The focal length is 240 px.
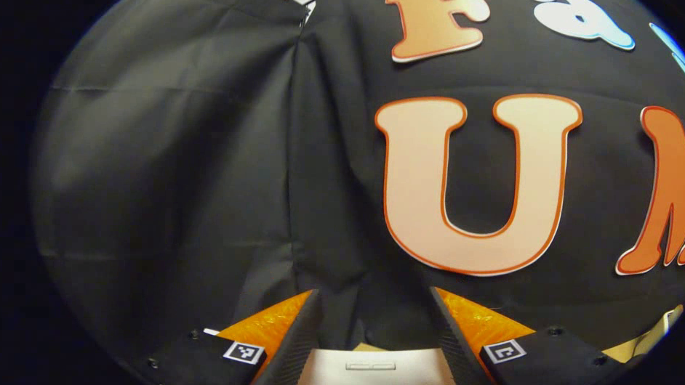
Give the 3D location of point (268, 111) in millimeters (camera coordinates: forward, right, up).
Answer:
(587, -210, 250)

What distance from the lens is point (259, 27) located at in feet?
1.788

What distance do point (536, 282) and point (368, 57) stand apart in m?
0.649

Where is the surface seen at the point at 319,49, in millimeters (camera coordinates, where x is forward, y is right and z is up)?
(593, -88, 502)

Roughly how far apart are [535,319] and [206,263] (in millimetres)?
710

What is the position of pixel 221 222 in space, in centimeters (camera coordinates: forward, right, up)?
(49.1, -28.7, -8.0)

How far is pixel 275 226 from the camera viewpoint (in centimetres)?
57.3

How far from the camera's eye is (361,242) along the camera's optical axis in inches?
21.91

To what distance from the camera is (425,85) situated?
1.218 ft

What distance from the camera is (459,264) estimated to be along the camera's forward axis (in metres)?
0.350

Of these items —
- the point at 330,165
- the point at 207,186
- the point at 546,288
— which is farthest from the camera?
the point at 330,165

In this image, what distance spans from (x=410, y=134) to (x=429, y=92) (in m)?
0.099

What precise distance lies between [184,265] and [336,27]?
84.8cm

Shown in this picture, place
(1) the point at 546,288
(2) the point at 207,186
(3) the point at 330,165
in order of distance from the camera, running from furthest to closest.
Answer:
1. (3) the point at 330,165
2. (2) the point at 207,186
3. (1) the point at 546,288

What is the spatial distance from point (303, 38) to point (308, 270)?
2.809ft

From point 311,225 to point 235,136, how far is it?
317 millimetres

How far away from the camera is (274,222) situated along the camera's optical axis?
57.3 cm

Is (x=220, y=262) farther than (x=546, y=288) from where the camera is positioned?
Yes

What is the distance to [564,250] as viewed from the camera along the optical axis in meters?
0.231

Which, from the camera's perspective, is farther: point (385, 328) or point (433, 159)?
point (385, 328)

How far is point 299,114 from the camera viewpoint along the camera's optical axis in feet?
2.004

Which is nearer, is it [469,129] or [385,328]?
[469,129]

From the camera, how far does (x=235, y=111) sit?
1.687 feet
